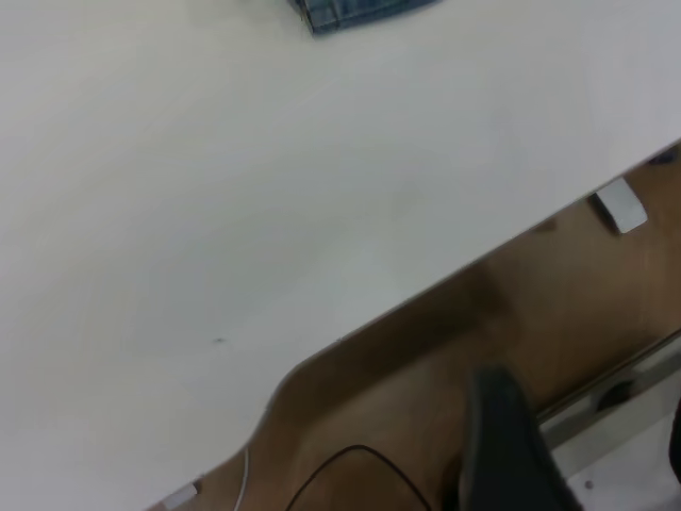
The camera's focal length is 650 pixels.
Query: What's the as-the-crow-flies distance from the spot at pixel [516, 175] to the spot at pixel [265, 390], in centimetres?
Result: Approximately 16.6 centimeters
Query: How far off is the spot at pixel [72, 212] from whoever took this picture, in centimetres?
Result: Approximately 32.5 centimeters
Query: From the spot at pixel [490, 113], how far is the spot at pixel [304, 229], in centimetres?
Result: Approximately 11.6 centimeters
Query: Can you tell if the spot at pixel [127, 102] is more than 20 centimeters away from the camera? Answer yes or no.
Result: Yes
Query: Depth estimate for the spot at pixel [516, 175], please. I need it in centimetres.
Result: Approximately 33.5 centimeters
Query: Tell me the distance between the camera and the spot at pixel [490, 113]. I need it in centimetres.
Result: Approximately 34.5 centimeters
Query: what depth is the spot at pixel [304, 229] at
I need it in centimetres.
Result: Approximately 32.6 centimeters
Query: The spot at pixel [265, 390] is how far from the camera, in centimetres?
Result: Approximately 30.7 centimeters
